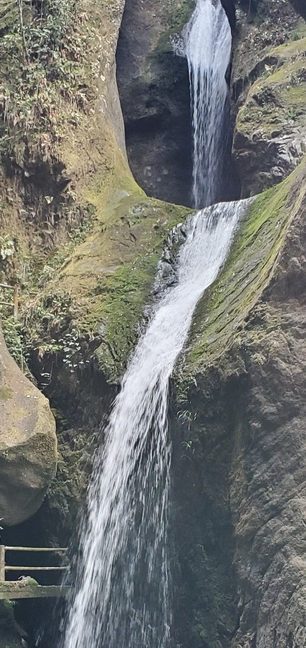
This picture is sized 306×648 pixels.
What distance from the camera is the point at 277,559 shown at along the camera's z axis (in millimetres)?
8814

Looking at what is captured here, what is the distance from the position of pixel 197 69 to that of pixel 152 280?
9336 millimetres

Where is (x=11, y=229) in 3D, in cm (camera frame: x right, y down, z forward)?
(-267, -175, 1615)

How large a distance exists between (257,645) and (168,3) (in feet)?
61.4

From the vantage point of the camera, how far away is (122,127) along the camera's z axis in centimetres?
1880

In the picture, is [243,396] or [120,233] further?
[120,233]

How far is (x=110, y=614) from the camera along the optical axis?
10.5 m

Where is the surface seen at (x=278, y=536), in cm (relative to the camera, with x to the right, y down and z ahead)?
(137, 230, 887)

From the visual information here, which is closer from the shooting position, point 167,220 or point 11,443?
point 11,443

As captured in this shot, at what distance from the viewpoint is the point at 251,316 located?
1005 centimetres

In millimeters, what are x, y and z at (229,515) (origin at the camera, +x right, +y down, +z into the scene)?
(916, 2279, 9779)

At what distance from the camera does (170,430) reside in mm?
10665

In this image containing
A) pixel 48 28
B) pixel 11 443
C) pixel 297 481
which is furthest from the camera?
pixel 48 28

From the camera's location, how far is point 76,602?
1088cm

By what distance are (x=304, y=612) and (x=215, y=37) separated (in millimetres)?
16581

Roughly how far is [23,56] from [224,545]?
1166 cm

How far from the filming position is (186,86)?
2138cm

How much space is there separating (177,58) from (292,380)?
14.4m

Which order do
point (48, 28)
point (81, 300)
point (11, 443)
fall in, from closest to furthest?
point (11, 443)
point (81, 300)
point (48, 28)

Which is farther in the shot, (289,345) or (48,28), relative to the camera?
(48,28)

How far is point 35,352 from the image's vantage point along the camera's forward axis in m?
13.5

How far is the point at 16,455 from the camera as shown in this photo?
11.4m

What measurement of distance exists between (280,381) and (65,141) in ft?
29.5
